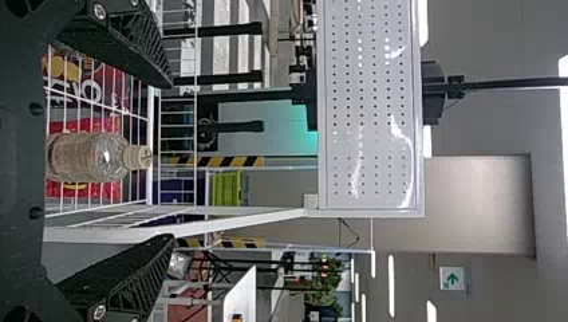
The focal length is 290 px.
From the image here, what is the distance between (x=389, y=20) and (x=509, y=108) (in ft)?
7.49

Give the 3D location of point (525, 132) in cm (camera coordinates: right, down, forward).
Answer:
(169.0, -19.6, 205.1)

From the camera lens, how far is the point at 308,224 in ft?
7.09

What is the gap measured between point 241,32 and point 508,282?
255.1 cm

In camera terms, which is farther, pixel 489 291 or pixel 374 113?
pixel 489 291

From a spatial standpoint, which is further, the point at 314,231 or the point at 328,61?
the point at 314,231

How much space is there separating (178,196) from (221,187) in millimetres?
285

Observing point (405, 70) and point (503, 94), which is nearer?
point (405, 70)

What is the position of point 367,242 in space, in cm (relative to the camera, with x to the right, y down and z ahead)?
(56.7, 58.9, 207.6)

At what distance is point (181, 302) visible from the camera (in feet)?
5.05

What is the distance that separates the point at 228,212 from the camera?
56.2cm

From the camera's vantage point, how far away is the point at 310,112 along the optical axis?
153.5 cm

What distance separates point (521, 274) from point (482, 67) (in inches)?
70.75

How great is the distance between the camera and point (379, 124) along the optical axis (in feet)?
1.77

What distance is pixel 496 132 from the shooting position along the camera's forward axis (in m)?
2.38

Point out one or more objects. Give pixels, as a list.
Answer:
- clear bottle (90,157)

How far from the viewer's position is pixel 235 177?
1.94 meters

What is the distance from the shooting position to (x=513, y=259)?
211.9 cm
